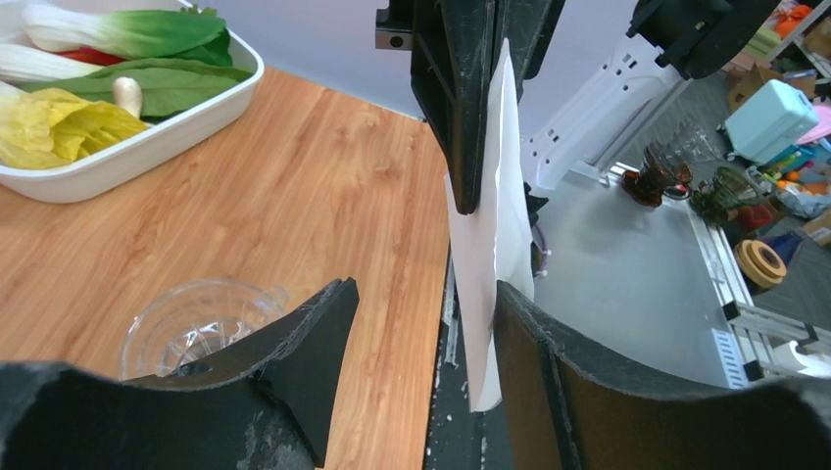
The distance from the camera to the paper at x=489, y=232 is 14.3 cm.
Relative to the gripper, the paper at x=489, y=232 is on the right.
